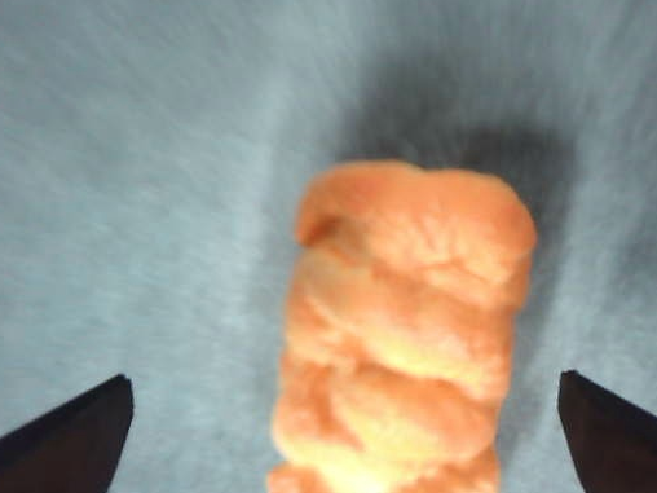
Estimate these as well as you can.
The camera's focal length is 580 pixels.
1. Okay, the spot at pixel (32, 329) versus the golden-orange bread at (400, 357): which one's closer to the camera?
golden-orange bread at (400, 357)
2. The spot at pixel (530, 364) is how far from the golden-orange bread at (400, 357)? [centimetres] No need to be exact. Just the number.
6
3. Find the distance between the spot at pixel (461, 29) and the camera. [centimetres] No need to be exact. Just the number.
15
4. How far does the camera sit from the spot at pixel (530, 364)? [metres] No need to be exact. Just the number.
0.16
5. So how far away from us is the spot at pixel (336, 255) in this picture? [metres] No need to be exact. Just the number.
0.13
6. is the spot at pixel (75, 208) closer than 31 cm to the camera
Yes
